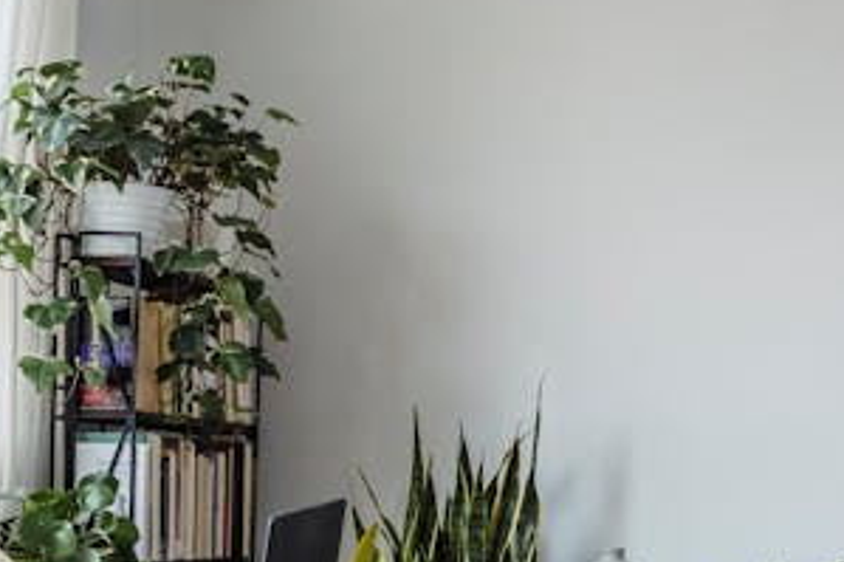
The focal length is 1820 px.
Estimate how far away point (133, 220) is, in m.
3.584
